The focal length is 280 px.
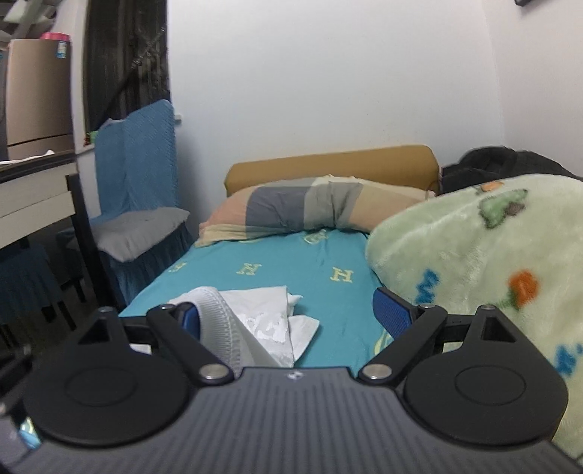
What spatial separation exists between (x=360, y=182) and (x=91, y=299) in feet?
4.925

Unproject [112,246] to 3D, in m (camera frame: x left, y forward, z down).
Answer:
(0.592, 0.782, 0.038)

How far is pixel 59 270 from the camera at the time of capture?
3.609ft

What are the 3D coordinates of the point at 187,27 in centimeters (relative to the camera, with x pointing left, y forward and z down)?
(52.6, 101.0, -102.7)

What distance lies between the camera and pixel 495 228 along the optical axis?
0.272 m

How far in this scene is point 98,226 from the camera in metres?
0.893

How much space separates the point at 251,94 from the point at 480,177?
951 mm

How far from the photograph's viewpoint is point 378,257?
44.3cm

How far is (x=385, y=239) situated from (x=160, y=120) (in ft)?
3.431

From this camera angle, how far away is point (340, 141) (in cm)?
105.6

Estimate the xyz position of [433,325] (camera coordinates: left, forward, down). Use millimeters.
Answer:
(-44, 76, 28)

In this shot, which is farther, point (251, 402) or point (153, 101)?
point (153, 101)

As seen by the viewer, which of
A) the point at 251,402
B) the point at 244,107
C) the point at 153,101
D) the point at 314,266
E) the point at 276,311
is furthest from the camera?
the point at 153,101

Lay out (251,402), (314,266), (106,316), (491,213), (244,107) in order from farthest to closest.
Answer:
(244,107), (314,266), (491,213), (106,316), (251,402)

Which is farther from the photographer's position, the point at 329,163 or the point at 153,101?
the point at 153,101

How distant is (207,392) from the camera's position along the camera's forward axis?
0.050 m

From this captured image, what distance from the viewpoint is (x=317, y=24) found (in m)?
0.900

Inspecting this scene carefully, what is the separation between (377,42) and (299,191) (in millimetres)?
732

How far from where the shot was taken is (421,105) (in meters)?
0.925

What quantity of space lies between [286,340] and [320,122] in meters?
0.934

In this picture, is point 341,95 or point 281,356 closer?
point 281,356

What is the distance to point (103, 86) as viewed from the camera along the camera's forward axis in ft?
4.336

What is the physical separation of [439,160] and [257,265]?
85.1cm
